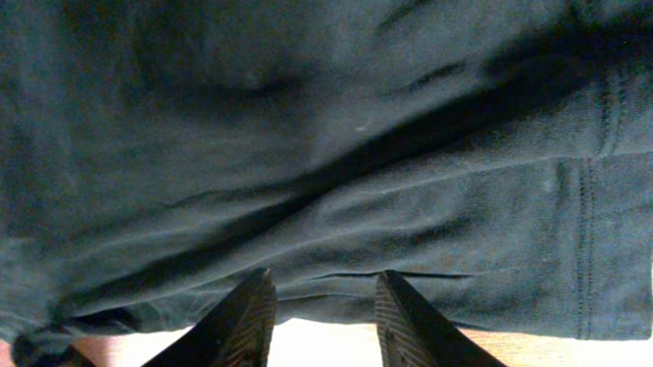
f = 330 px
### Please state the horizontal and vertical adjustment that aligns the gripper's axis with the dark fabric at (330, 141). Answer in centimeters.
Right by 0.3 centimeters; up by 2.7 centimeters.

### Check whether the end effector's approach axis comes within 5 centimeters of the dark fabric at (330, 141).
Yes.

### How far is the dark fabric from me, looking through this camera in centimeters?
Around 14.6 centimeters.

